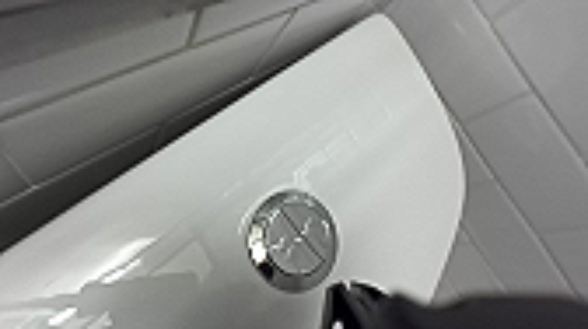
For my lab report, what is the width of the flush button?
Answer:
5.9 cm wide.
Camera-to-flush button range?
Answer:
About 19.8 cm from the camera.
